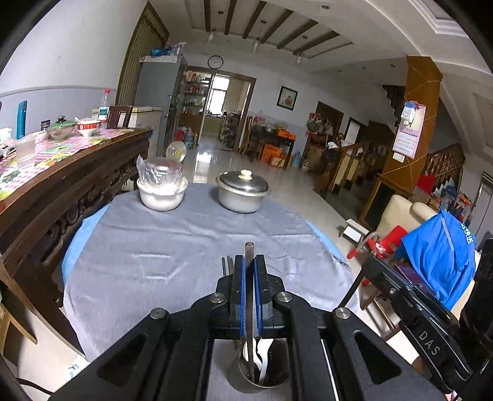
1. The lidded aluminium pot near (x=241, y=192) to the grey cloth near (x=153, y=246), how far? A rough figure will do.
14 in
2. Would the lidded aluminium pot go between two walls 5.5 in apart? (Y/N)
N
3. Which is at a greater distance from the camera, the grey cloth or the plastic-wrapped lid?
the plastic-wrapped lid
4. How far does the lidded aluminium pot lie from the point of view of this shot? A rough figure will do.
26 in
